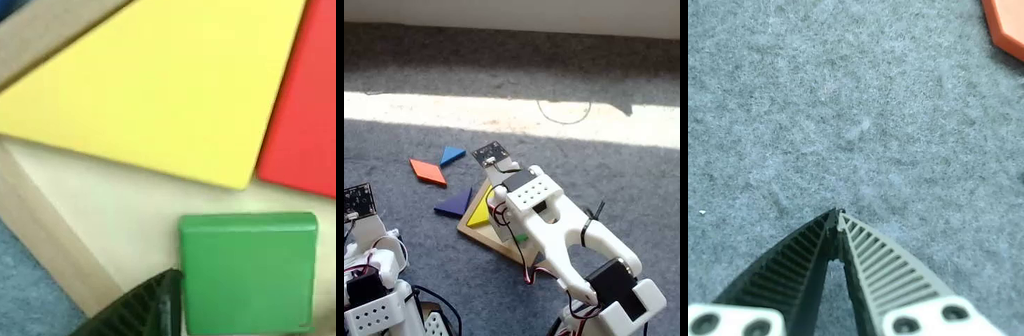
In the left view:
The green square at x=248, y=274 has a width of 34 millimetres.
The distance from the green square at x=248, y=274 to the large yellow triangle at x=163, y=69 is 56 millimetres.
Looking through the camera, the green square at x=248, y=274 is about 118 millimetres away.
